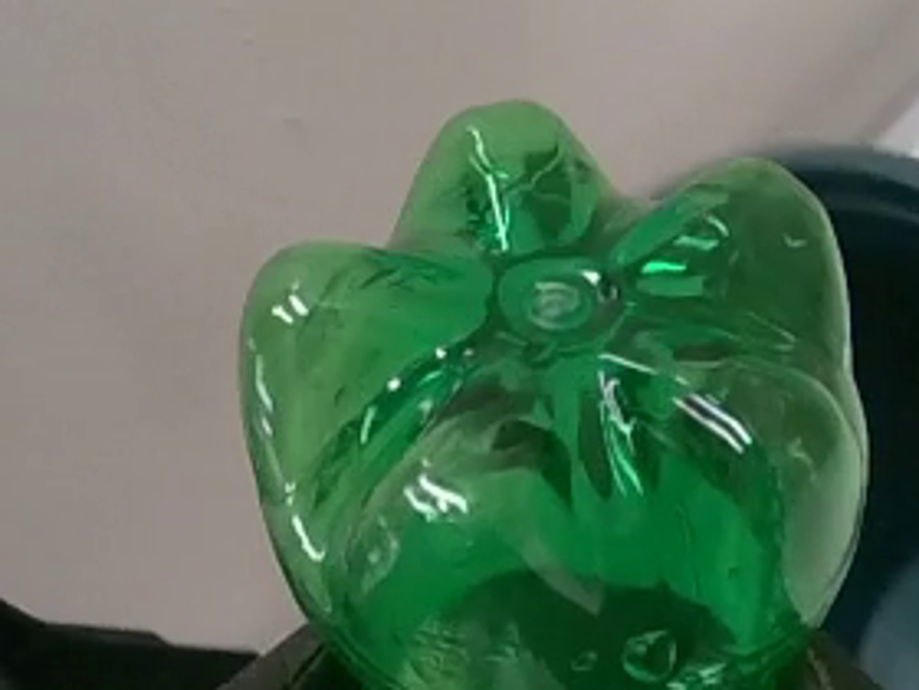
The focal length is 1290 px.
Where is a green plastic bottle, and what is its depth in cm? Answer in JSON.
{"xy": [553, 425], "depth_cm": 10.0}
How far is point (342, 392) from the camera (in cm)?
10.7
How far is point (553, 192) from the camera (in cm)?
11.3
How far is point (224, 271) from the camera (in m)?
0.677
